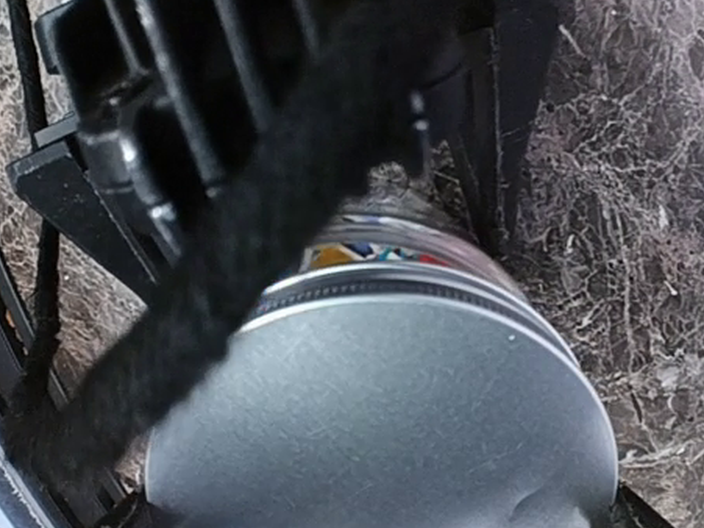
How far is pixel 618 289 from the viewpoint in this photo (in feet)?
0.616

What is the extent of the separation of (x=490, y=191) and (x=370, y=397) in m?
0.080

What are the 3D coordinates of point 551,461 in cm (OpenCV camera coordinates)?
(3.2, 3.2, 7.9)

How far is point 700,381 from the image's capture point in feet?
0.642

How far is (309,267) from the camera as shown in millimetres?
86

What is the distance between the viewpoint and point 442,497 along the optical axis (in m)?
0.081

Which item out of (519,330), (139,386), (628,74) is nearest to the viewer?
(139,386)

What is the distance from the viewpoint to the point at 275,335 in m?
0.076

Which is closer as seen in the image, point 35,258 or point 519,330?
point 519,330

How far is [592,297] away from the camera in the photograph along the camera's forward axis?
0.189 m

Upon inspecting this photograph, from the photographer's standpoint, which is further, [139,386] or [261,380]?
[261,380]

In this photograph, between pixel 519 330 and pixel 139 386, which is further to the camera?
pixel 519 330

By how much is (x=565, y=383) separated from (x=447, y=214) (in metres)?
0.113

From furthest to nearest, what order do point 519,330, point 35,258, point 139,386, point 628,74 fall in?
point 35,258, point 628,74, point 519,330, point 139,386

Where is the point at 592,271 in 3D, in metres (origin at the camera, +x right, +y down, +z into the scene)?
(0.090, 0.003, 0.187)

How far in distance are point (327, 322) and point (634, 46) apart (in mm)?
166

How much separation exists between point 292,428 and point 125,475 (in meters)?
0.182

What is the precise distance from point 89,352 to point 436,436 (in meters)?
0.175

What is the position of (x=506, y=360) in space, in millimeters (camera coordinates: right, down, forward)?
(23, 14, 75)

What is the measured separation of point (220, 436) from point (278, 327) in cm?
2.2

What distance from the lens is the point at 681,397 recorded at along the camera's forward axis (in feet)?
0.649

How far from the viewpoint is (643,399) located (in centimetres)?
19.8

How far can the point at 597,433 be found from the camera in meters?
0.078
